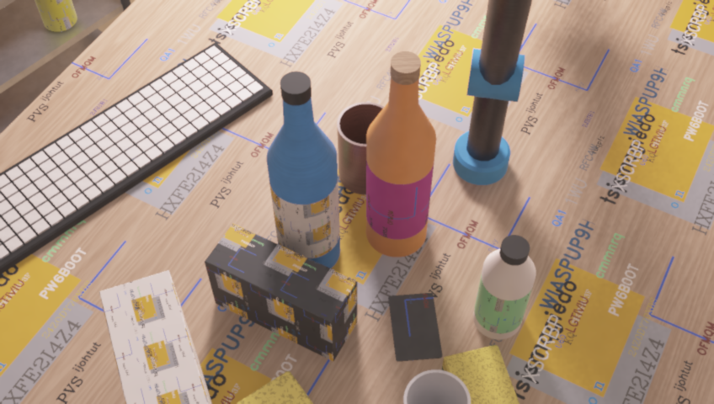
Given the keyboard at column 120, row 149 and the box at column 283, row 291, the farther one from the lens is the keyboard.
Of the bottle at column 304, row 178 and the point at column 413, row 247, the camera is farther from the point at column 413, row 247.
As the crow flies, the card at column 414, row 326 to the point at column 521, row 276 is 0.163 m.
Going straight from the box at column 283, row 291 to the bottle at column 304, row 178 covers 0.129 m.
